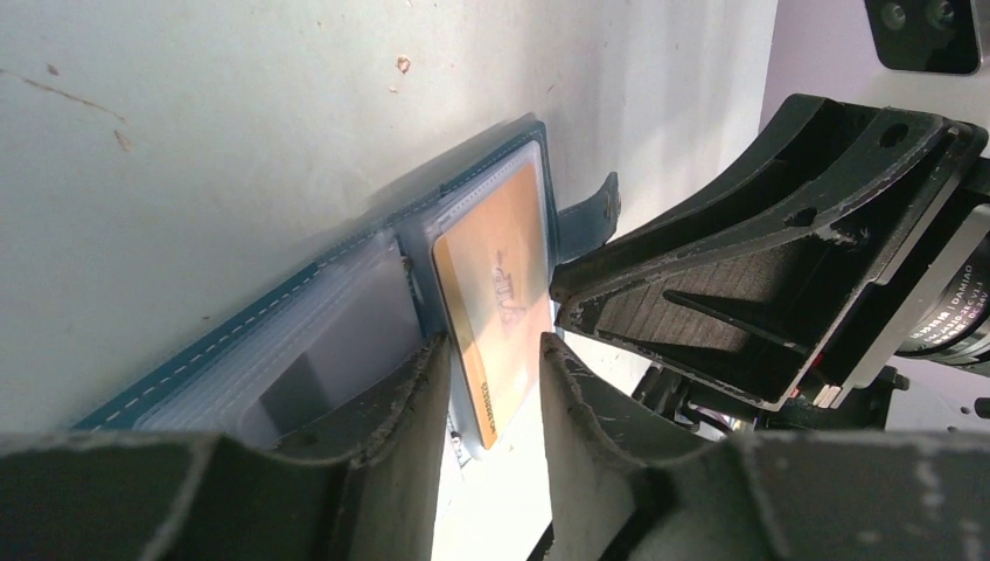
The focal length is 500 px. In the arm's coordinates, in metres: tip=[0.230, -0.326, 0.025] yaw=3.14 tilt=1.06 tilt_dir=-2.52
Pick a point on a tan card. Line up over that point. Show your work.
Tan card: pixel (489, 251)
Where the gripper would land: (472, 336)
Gap right in the picture ≈ 0.010 m
Gap up in the picture ≈ 0.024 m
Picture right, in the arm's axes = (cos(yaw), sin(yaw)) = (cos(3.14), sin(3.14)) = (-1.000, 0.002)
Picture up, in the arm's axes = (-sin(yaw), cos(yaw)) = (-0.002, -1.000)
Move = gap right × picture right + gap up × picture up = 0.010 × (-1.000, 0.002) + 0.024 × (-0.002, -1.000) = (-0.010, -0.024) m
New position = tip + move = (0.230, -0.326) + (-0.010, -0.024) = (0.220, -0.350) m
Distance to move = √((-0.010)² + (-0.024)²) = 0.026 m
Lined up before the move (within 0.02 m)? 0.026 ≥ 0.02, so no
